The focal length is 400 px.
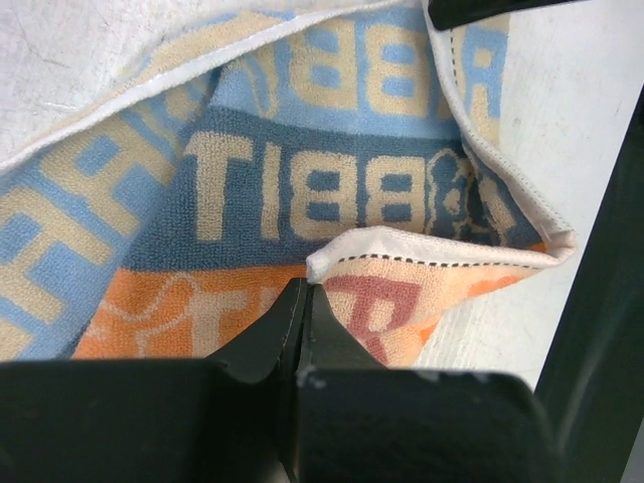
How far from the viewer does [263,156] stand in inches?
6.49

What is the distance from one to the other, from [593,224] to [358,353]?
0.835ft

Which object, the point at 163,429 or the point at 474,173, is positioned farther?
the point at 474,173

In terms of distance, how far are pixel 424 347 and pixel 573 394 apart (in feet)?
0.471

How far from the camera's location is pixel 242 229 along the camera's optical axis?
6.37 inches

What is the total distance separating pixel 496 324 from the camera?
24.2cm

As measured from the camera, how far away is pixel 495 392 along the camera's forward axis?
0.033 meters

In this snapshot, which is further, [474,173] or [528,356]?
[528,356]

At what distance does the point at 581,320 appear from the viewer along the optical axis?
271 millimetres

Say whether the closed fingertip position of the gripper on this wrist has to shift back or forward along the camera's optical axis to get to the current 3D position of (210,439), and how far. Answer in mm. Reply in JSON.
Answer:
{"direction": "back", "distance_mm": 114}

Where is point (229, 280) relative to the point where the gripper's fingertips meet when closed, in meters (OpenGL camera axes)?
(-0.031, 0.003, -0.011)

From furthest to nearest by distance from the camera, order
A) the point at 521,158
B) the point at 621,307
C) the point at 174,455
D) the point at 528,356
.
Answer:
the point at 621,307
the point at 528,356
the point at 521,158
the point at 174,455

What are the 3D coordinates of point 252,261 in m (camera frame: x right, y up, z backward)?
(-0.028, -0.006, -0.165)

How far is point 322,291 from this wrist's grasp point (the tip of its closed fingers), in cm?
1.9

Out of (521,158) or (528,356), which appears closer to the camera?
(521,158)

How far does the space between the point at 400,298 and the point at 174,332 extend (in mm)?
92

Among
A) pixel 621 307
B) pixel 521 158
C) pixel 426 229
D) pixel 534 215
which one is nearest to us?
pixel 534 215

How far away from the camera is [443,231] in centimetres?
21.0

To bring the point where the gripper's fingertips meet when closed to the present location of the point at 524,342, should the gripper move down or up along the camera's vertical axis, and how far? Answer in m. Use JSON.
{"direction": "down", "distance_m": 0.045}

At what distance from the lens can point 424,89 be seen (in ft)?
0.645

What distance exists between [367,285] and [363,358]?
0.080 meters

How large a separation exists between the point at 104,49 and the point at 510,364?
27.3 cm

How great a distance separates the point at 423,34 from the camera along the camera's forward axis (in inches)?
7.50

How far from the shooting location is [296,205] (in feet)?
0.585

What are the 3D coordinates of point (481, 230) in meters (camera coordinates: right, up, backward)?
(0.087, 0.008, -0.211)

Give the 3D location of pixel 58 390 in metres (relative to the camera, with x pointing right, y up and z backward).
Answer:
(-0.022, -0.012, -0.033)

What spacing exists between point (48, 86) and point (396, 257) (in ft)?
0.467
